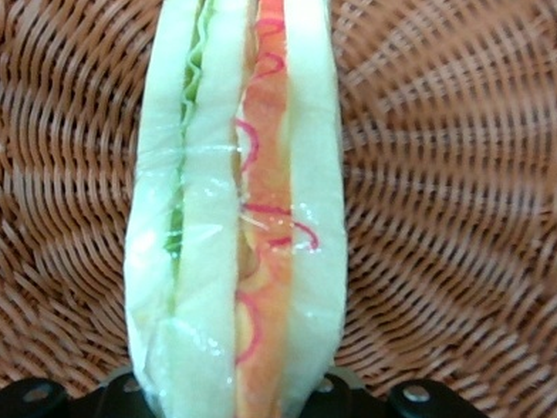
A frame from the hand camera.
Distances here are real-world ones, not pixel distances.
The distance separating the point at (220,415) and the point at (320,95) is roughly 77 millimetres.
In this image, the depth of the basket at (507,100) is roughly 197 millimetres.
In terms of distance to the camera, between the sandwich at (240,273) and the point at (111,46) the larger belongs to the point at (111,46).
In this image, the depth of the point at (500,91) is roughly 197 millimetres.
